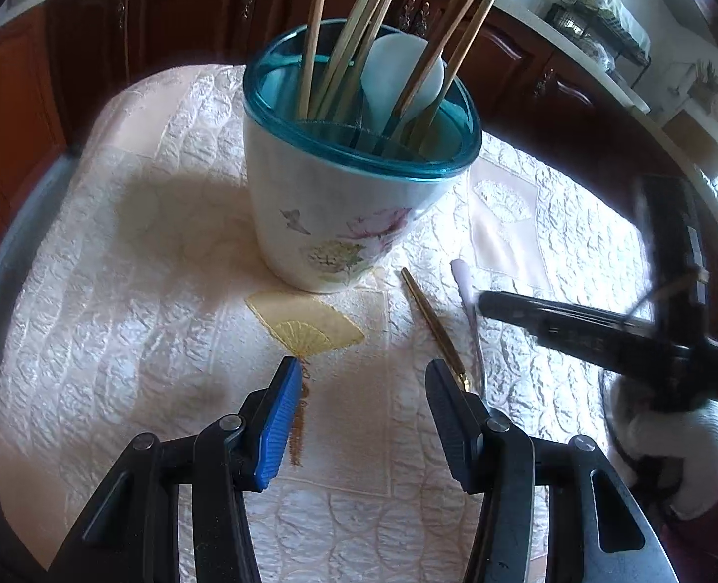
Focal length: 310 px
I'd like to know the distance between point [536, 476] and the white spoon at pixel [401, 79].
Answer: Around 0.190 metres.
From the camera, how far is point [216, 183]?
Answer: Approximately 0.201 metres.
Which is closer to where the photo was taken from, the silver spoon at pixel [468, 307] or the quilted cloth at pixel [119, 267]?
Answer: The quilted cloth is closer.
How far back from the lens is the gold fork at pixel [434, 327]?
Answer: Its depth is about 0.206 metres.
What is the distance between the gold fork at pixel [434, 327] and the quilted cloth at pixel [119, 267], measured point to point?
Answer: ~0.219 metres
